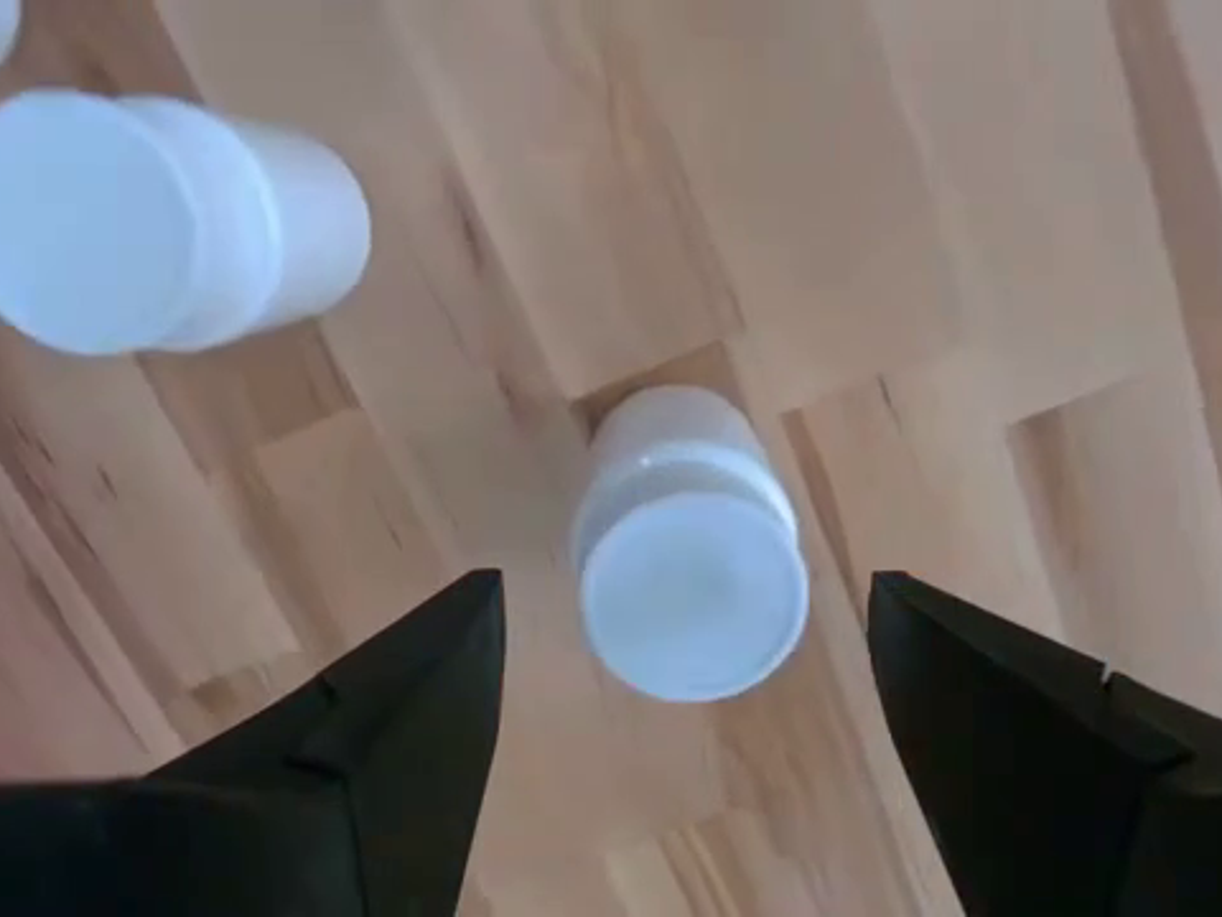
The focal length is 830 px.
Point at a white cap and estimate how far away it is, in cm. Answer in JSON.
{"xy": [72, 194], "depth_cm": 11.2}
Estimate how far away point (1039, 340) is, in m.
0.184
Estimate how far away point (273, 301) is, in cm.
13.8
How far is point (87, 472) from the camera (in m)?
0.198
